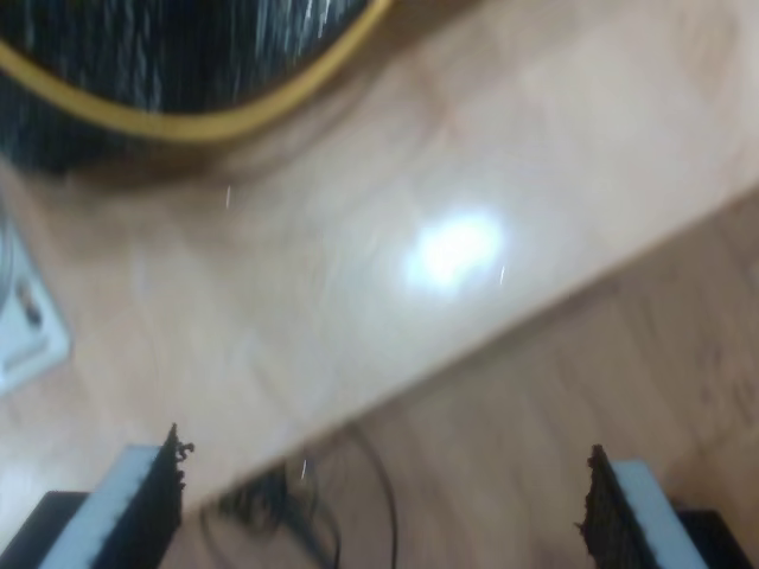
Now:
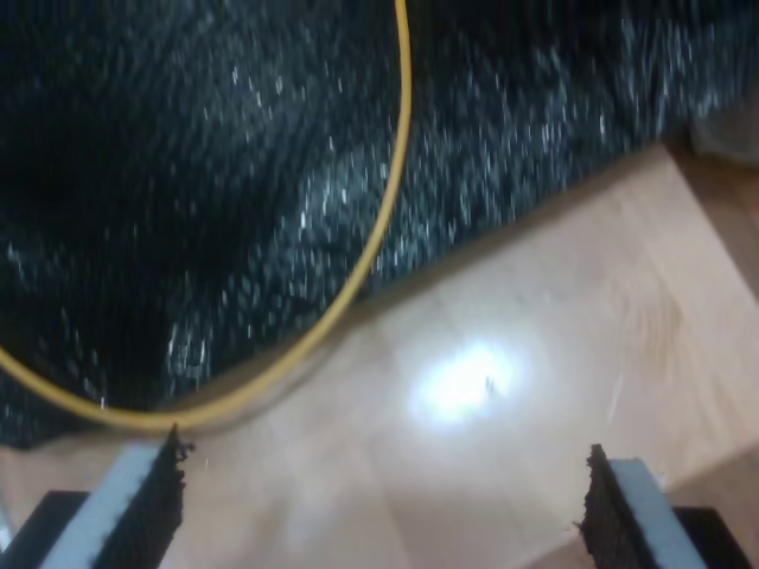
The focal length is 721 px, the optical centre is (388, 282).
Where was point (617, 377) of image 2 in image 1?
[674, 94]
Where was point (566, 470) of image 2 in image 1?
[623, 191]
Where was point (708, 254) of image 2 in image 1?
out of view
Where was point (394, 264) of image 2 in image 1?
out of view
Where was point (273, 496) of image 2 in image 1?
[320, 237]
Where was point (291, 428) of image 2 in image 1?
[333, 168]
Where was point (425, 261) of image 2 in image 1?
out of view
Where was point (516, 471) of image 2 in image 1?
[572, 196]
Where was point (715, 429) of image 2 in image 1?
out of view
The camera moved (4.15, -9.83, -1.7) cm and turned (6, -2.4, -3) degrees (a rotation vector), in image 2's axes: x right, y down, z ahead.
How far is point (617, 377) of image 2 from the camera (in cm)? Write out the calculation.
Match in image 1: (674, 94)
Lens distortion: small
Without the rotation = (674, 94) rotated by (-6, 2.4, 3) degrees = (711, 186)
Shift in y = 186 − 377 = -191 px
Pixels from centre = 186 − 282 = -96 px
Depth = (focal length × move down − pixels from centre × move ahead) / shift = (721 × (-9.83) − (-96) × (-1.7)) / (-191) = (-7087.43 − 163.2) / (-191) = -7250.63 / (-191) = 38.0 cm
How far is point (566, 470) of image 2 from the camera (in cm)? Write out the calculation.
Match in image 1: (623, 191)
Lens distortion: small
Without the rotation = (623, 191) rotated by (-6, 2.4, 3) degrees = (658, 279)
Shift in y = 279 − 470 = -191 px
Pixels from centre = 279 − 282 = -3 px
Depth = (focal length × move down − pixels from centre × move ahead) / shift = (721 × (-9.83) − (-3) × (-1.7)) / (-191) = (-7087.43 − 5.1) / (-191) = -7092.53 / (-191) = 37.1 cm
